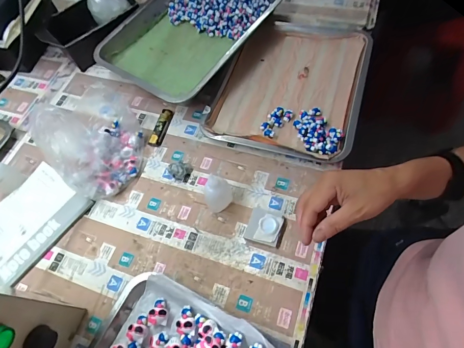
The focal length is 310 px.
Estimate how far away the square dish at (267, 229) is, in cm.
47.0
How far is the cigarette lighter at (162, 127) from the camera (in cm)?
59.5
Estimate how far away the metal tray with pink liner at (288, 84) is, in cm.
58.8
